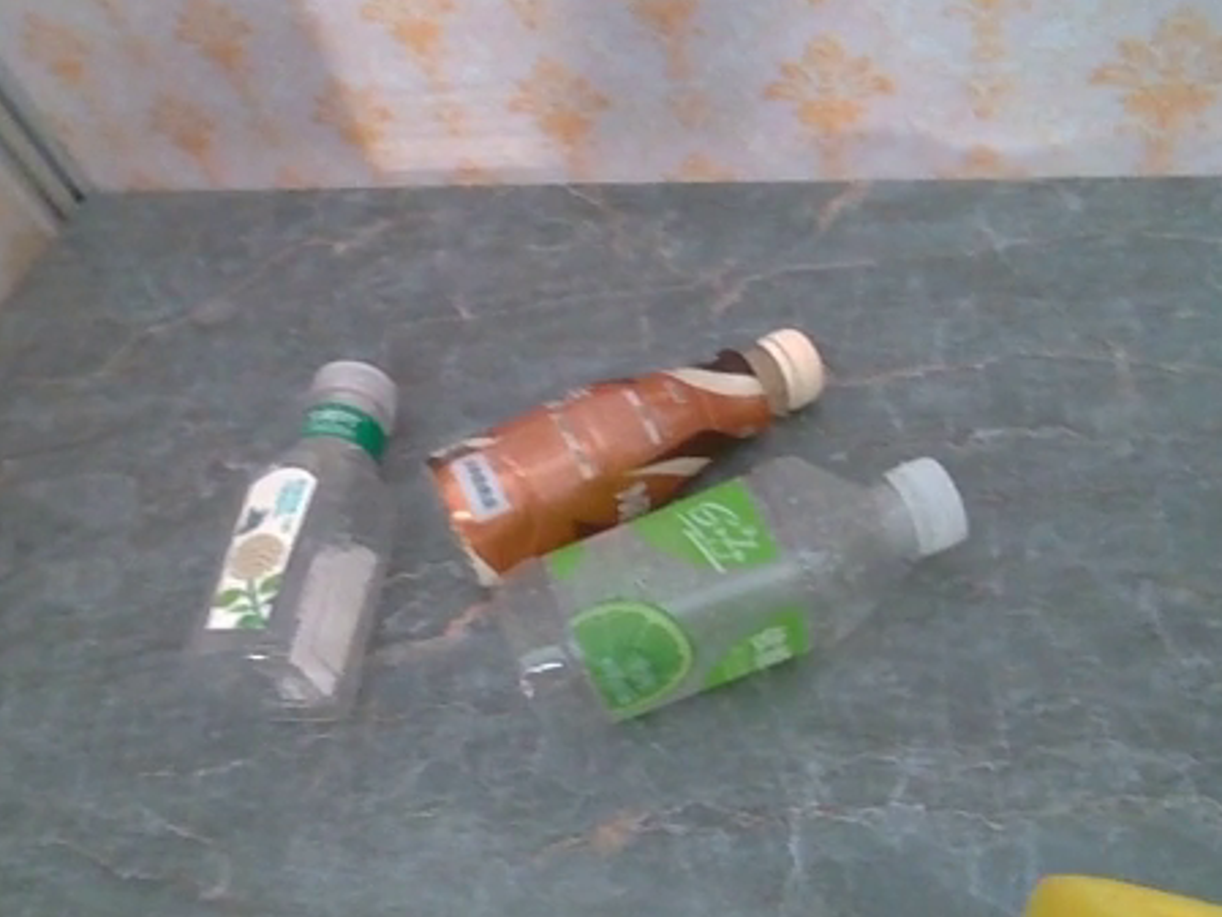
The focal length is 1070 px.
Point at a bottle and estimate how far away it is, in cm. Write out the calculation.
Location: (608, 453)
Opposite edges: (452, 524), (817, 358)
Span in the image = √((817 - 452)² + (524 - 358)²) = 401 px
Physical span ≈ 16.2 cm
Depth = focal length · physical span / span in the image = 1070 · 16.2 / 401 = 43.2 cm
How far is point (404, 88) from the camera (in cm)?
61.0
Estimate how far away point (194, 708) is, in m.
0.465
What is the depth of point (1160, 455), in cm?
38.1
